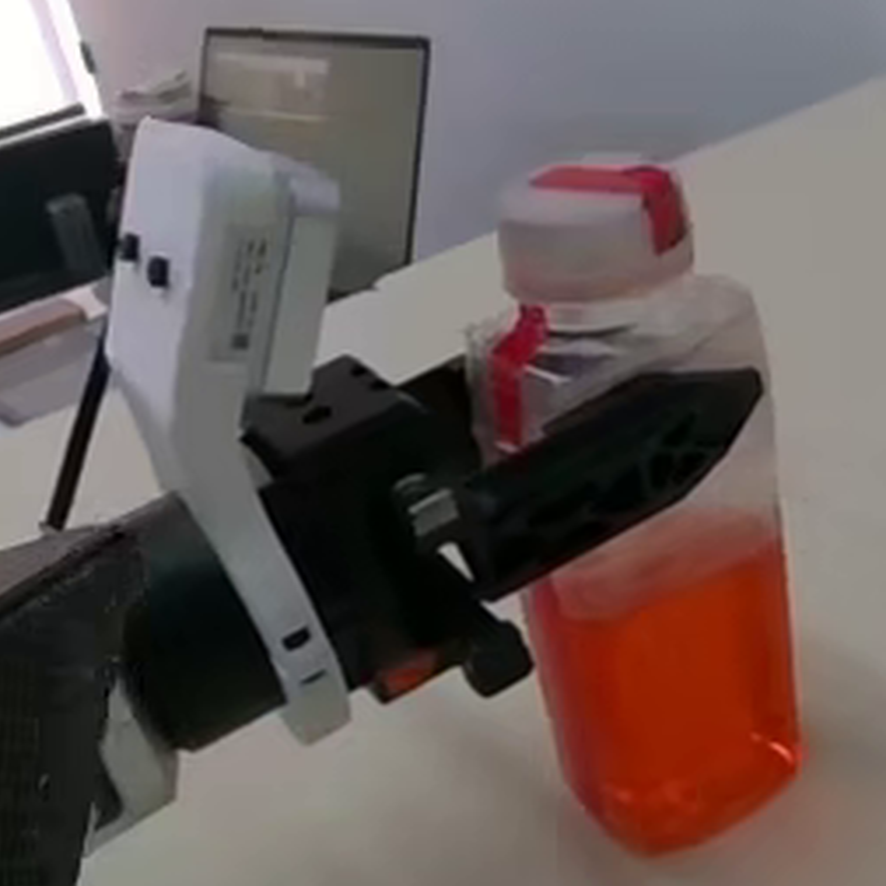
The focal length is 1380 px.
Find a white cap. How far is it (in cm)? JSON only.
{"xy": [593, 229], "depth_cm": 26.5}
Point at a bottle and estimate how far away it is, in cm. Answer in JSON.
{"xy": [663, 632], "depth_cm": 30.1}
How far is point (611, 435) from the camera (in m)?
0.266
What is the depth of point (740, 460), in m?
0.288
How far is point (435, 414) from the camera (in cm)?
27.3
